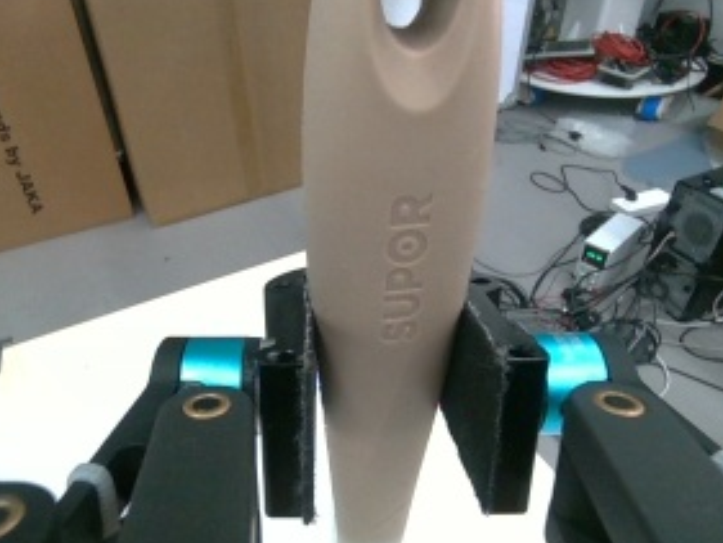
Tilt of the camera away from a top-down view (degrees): 53 degrees
